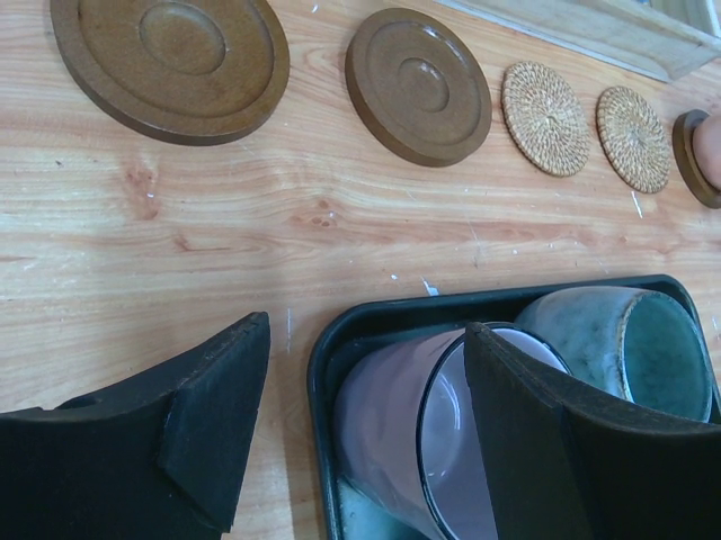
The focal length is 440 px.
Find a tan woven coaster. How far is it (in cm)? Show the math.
Position in the image: (546, 123)
Edge pixels: (517, 63), (573, 174)
Apparent span = √((573 − 517)² + (174 − 63)²) = 124 px
True span ≈ 9.8 cm
Distance = focal length × true span ÷ apparent span = 440 × 9.8 ÷ 124 = 34.8 cm
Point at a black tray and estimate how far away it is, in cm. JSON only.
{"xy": [368, 326], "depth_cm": 23.3}
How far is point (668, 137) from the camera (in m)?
0.449
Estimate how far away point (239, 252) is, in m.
0.219
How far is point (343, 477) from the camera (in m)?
0.217
